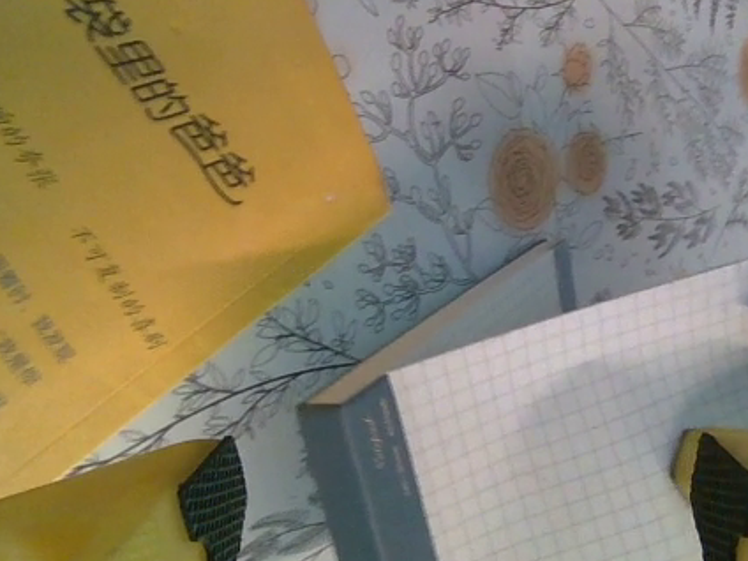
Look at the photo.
If the grey-spined grid notepad at (590, 464) were nudged slightly rightward in the image, would it get farther sideways from the orange-yellow book at (82, 149)?
A: yes
B: no
Answer: A
If one sentence says the grey-spined grid notepad at (590, 464) is not left of centre and another says the grey-spined grid notepad at (590, 464) is not right of centre, which sentence is wrong, the second or the first?
A: the second
B: the first
Answer: A
Would you agree or disagree that, from the camera's view, the orange-yellow book at (82, 149) is not on the gripper's left?
A: disagree
B: agree
Answer: A
